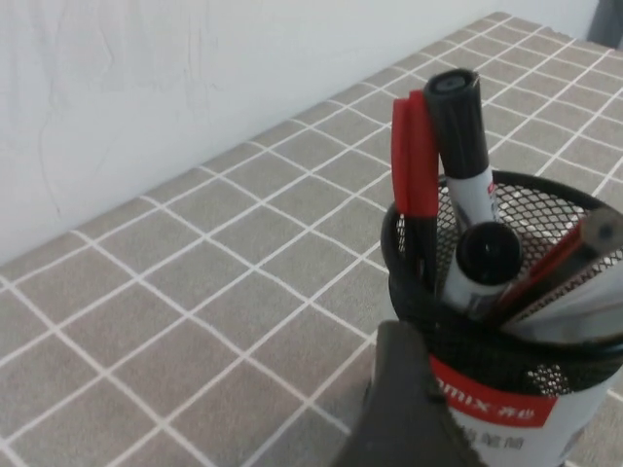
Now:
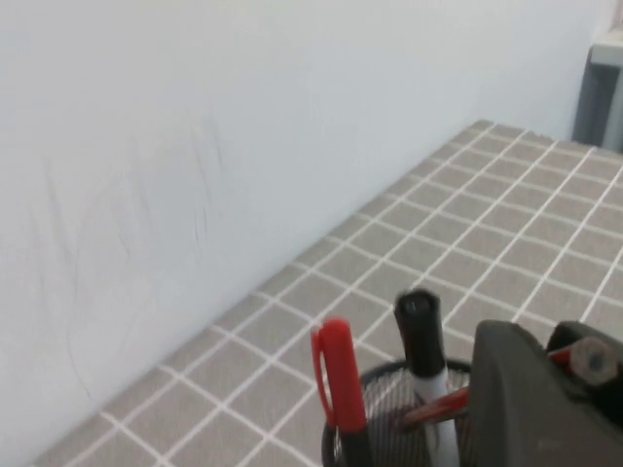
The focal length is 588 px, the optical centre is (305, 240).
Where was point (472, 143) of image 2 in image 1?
[488, 31]
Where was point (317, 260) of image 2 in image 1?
[317, 119]
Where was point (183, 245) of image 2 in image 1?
[176, 61]
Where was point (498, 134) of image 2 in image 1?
[515, 26]
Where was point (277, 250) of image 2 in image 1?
[275, 100]
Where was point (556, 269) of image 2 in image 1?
[568, 150]
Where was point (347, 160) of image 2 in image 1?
[359, 13]
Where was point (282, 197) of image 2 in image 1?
[287, 36]
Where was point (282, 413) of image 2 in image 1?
[271, 248]
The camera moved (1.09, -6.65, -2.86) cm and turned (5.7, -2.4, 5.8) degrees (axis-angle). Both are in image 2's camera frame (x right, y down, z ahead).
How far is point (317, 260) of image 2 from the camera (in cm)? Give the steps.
In image 1: (317, 119)
Lens distortion: small
Corrected for the turn = (317, 119) rotated by (-5.7, 2.4, -5.8) degrees = (332, 177)
Parallax in y = 177 - 260 = -83 px
Pixels from centre = 177 - 240 = -63 px
Depth = (focal length * move down - pixels from centre * move ahead) / parallax = (588 * (-6.65) - (-63) * (-2.86)) / (-83) = (-3910.2 - 180.18) / (-83) = -4090.38 / (-83) = 49.3 cm
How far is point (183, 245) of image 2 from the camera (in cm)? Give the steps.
In image 1: (176, 61)
Lens distortion: small
Corrected for the turn = (176, 61) rotated by (-5.7, 2.4, -5.8) degrees = (190, 137)
Parallax in y = 137 - 245 = -108 px
Pixels from centre = 137 - 240 = -103 px
Depth = (focal length * move down - pixels from centre * move ahead) / parallax = (588 * (-6.65) - (-103) * (-2.86)) / (-108) = (-3910.2 - 294.58) / (-108) = -4204.78 / (-108) = 38.9 cm
